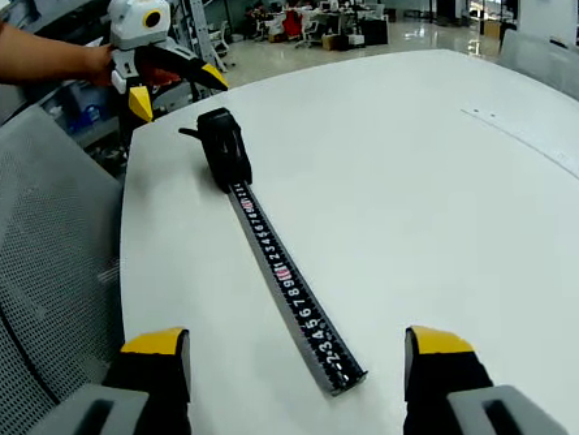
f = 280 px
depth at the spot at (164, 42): 12 in.
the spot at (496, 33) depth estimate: 135 in.
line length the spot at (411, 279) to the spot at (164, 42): 16 in.
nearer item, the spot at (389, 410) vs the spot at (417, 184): The spot at (389, 410).
